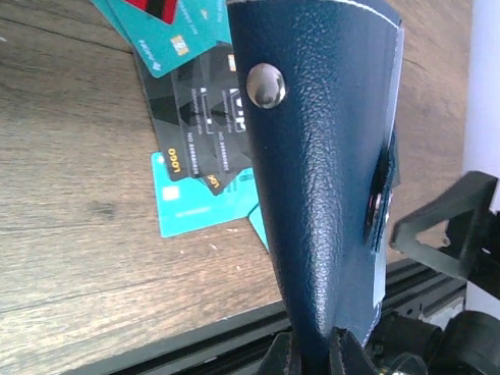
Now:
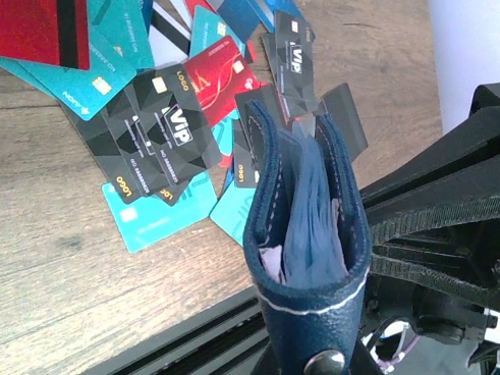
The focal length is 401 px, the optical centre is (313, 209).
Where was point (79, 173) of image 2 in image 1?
[133, 133]
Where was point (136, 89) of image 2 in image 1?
[212, 60]
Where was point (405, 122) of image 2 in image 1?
[433, 169]
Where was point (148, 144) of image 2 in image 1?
[208, 121]
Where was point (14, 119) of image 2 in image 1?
[82, 54]
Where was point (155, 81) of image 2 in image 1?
[231, 57]
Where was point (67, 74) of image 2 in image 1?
[149, 23]
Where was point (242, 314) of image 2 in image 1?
[254, 333]
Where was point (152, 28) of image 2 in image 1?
hidden
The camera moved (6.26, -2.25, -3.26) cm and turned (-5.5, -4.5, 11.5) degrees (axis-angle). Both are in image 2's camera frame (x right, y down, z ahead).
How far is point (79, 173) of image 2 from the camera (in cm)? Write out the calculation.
Same point in image 1: (133, 133)
Lens distortion: small
Without the rotation = (133, 133) rotated by (5.5, 4.5, -11.5) degrees = (152, 130)
Disparity in x = 152 - 79 = 73 px
Pixels from centre = 152 - 313 = -161 px
Depth = (focal length * move right - pixels from centre * move ahead) / disparity = (401 * 6.26 - (-161) * (-3.26)) / 73 = (2510.26 - 524.86) / 73 = 1985.4 / 73 = 27.2 cm
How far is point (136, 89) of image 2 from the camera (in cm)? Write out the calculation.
Same point in image 1: (212, 60)
Lens distortion: small
Without the rotation = (212, 60) rotated by (5.5, 4.5, -11.5) degrees = (210, 39)
Disparity in x = 210 - 136 = 74 px
Pixels from centre = 210 - 313 = -103 px
Depth = (focal length * move right - pixels from centre * move ahead) / disparity = (401 * 6.26 - (-103) * (-3.26)) / 74 = (2510.26 - 335.78) / 74 = 2174.48 / 74 = 29.4 cm
